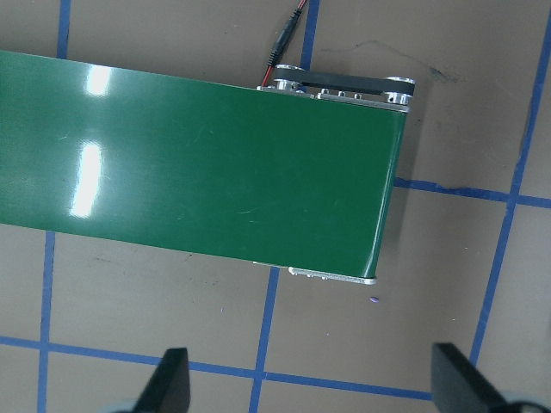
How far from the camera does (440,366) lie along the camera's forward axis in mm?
137

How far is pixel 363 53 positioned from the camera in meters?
0.397

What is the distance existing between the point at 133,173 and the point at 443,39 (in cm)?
32.5

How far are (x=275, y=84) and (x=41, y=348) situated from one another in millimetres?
389

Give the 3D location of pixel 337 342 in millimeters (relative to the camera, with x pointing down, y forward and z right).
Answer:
(154, 448, 66)

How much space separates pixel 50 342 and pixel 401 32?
1.651ft

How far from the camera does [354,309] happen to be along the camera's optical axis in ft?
1.447

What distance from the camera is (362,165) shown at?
13.54 inches

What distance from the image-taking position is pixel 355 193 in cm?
34.8

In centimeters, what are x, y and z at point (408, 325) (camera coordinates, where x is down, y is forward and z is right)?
(13.4, 44.4, 14.4)

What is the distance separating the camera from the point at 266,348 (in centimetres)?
44.8

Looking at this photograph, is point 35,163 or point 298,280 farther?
point 298,280

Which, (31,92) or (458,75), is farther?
(458,75)

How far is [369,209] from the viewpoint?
35.0 centimetres

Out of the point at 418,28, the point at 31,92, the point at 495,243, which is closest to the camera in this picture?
the point at 31,92

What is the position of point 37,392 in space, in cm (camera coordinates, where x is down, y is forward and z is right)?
(21.7, 45.8, -28.0)

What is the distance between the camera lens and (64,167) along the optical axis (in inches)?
13.65

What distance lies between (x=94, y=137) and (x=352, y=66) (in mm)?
252

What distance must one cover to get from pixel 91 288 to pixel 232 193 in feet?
0.700

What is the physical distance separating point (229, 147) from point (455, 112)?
23.6 cm

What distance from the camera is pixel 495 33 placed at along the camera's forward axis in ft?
1.292

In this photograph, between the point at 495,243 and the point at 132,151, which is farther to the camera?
the point at 495,243

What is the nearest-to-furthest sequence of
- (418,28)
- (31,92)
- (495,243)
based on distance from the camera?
(31,92) → (418,28) → (495,243)
